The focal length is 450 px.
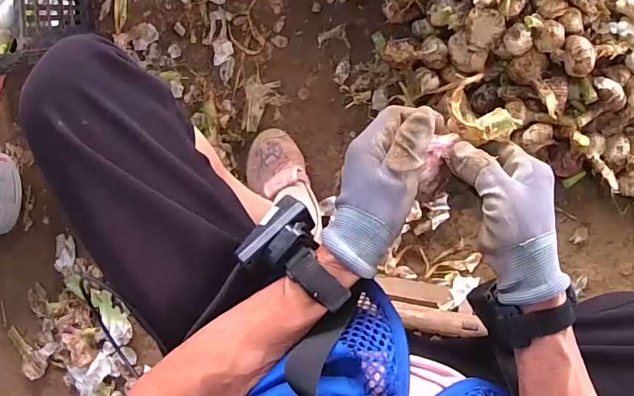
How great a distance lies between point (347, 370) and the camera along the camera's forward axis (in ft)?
1.04

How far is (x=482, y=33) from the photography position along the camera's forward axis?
523 mm

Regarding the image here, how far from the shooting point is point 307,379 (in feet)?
0.94

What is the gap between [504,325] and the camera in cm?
32.1

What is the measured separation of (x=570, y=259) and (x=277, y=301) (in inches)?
19.78

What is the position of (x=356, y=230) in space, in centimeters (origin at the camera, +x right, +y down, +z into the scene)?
(2.8, 2.4, 32.6)

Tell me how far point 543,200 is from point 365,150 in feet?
0.46

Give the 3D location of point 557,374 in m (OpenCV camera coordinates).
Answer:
(0.175, 0.141, 0.288)

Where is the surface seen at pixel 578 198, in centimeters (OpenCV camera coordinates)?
(39.8, 0.7, 60.4)

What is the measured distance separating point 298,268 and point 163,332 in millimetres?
137

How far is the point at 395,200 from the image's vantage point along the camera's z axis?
320mm

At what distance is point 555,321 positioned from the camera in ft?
0.96

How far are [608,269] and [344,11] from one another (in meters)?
0.60

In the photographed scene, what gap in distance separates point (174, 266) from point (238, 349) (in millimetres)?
80

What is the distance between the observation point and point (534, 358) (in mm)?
302

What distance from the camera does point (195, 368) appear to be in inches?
12.37

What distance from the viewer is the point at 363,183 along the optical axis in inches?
12.82
